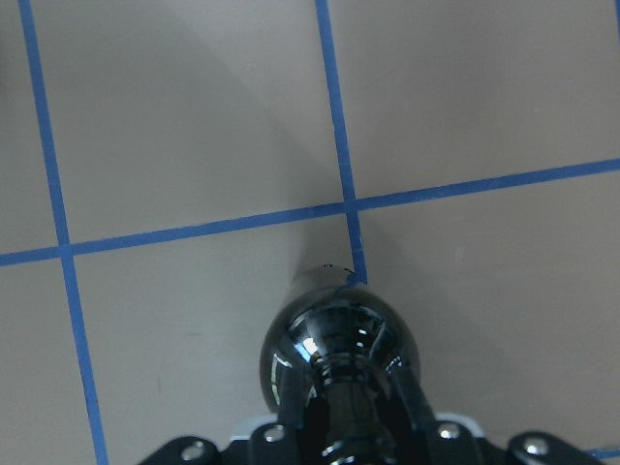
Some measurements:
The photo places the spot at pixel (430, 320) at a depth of 0.373 metres.
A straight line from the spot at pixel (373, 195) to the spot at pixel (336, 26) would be 0.140 metres long.
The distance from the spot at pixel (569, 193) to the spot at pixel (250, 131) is 0.267 metres.
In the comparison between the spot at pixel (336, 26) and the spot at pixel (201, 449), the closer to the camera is the spot at pixel (201, 449).
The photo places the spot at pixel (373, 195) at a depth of 0.369 metres.
